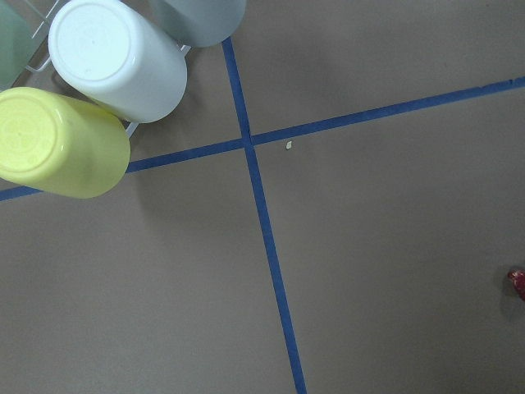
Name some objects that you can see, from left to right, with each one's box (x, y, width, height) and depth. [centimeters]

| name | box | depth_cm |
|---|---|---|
| yellow cup | [0, 87, 130, 112] | 22.3 |
| light green cup | [0, 0, 36, 85] | 30.7 |
| white cup | [48, 0, 139, 123] | 22.2 |
| white cup | [149, 0, 97, 47] | 27.0 |

